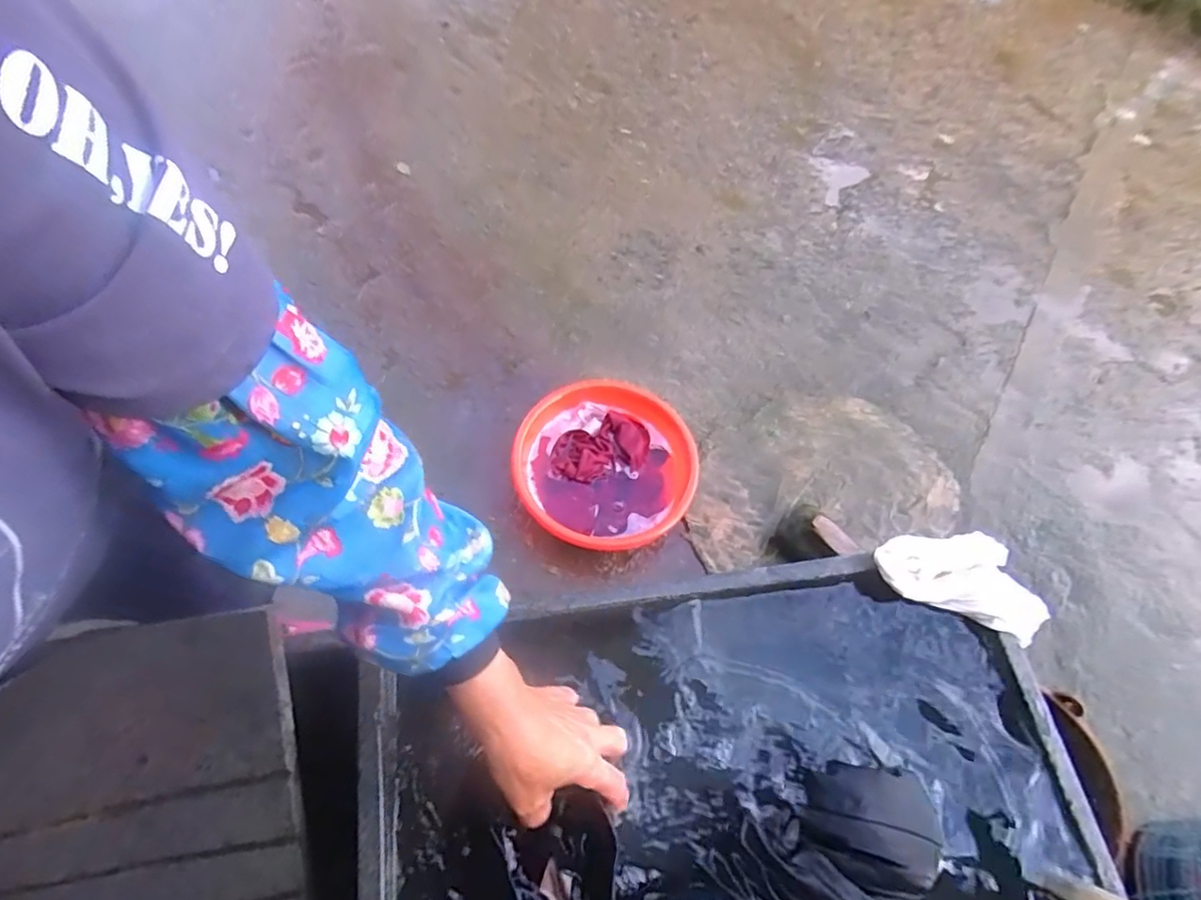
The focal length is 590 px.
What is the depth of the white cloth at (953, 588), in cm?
55.2
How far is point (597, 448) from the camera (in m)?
1.264
